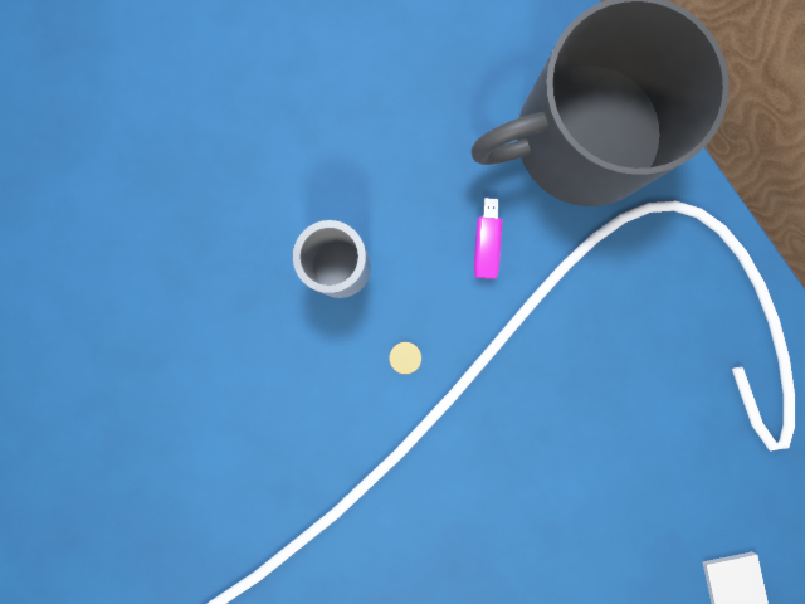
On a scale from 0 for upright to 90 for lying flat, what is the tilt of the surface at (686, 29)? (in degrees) 0
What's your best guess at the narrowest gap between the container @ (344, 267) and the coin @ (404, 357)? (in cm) 4.0
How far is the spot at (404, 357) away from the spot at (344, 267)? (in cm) 6.6
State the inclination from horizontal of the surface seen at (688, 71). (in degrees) 90
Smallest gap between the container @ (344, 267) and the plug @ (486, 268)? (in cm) 6.3
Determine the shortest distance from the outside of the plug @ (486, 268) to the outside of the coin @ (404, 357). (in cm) 5.5
